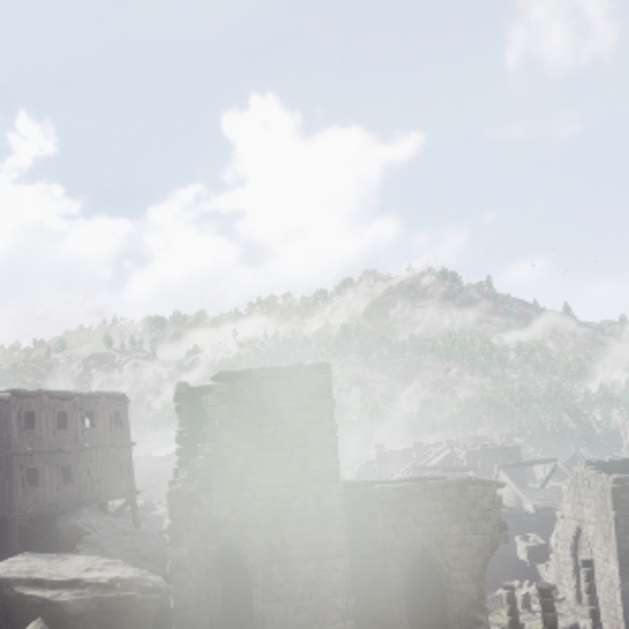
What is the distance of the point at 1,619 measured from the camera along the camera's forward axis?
19.9 meters

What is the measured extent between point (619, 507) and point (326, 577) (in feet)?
53.7

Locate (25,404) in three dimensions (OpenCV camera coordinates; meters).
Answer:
(-14.16, 4.63, 30.99)

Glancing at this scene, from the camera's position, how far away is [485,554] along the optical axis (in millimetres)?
23417

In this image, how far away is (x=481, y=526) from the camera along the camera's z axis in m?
23.6

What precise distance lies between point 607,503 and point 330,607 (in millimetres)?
16254

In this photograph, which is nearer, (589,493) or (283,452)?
(283,452)

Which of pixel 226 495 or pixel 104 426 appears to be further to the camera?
pixel 104 426

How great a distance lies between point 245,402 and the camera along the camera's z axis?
74.4 ft

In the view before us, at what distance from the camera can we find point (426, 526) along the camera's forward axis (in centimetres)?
2345

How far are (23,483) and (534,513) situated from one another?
34447 mm

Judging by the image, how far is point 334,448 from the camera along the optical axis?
22.6m

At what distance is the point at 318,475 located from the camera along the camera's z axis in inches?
881

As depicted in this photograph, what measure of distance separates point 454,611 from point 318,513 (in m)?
6.10

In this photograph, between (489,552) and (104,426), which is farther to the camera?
(104,426)

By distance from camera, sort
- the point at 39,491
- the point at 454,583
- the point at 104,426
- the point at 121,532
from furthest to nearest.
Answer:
the point at 104,426, the point at 39,491, the point at 121,532, the point at 454,583

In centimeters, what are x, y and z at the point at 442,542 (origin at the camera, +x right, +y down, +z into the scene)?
(454, 840, 2338)

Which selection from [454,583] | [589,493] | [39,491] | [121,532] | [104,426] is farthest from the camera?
[104,426]

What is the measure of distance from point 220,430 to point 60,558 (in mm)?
7361

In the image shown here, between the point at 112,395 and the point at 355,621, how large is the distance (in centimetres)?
2054

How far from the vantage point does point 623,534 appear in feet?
99.9

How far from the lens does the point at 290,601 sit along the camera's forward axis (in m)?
21.5

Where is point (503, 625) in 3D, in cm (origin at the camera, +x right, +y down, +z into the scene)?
(891, 1508, 3093)
